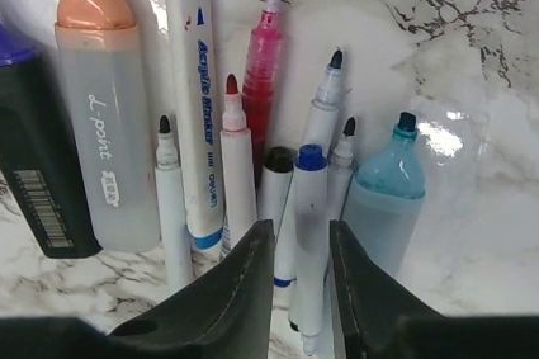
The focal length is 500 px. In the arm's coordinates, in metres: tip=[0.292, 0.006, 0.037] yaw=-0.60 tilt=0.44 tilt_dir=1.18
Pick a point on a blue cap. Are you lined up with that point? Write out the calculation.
Blue cap: at (311, 160)
Spot straight below the gripper: (307, 208)
Error right in the picture ~ 0.001 m
Error up in the picture ~ 0.018 m
Picture right, in the arm's axes = (cos(yaw), sin(yaw)) = (cos(-0.60), sin(-0.60)) = (0.825, -0.565)
Picture up, in the arm's axes = (-sin(yaw), cos(yaw)) = (0.565, 0.825)
Move = error right * picture right + error up * picture up = 0.001 * (0.825, -0.565) + 0.018 * (0.565, 0.825) = (0.011, 0.014) m
Target = tip + move = (0.292, 0.006) + (0.011, 0.014) = (0.303, 0.020) m
Distance to move = sqrt(0.011**2 + 0.014**2) = 0.018 m
Lined up (within 0.02 m)? 0.018 < 0.02, so yes
